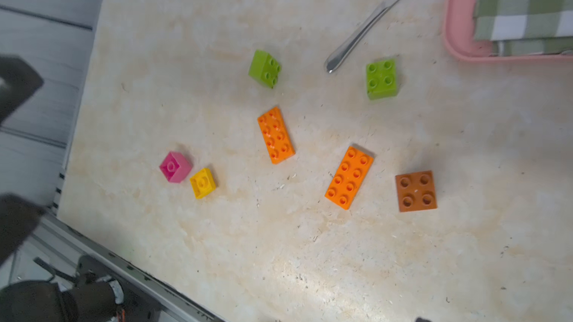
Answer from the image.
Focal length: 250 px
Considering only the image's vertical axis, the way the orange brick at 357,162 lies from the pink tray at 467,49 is down.
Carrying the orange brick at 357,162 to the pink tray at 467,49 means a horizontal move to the right in the frame.
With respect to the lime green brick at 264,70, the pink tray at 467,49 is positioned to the right in the frame.
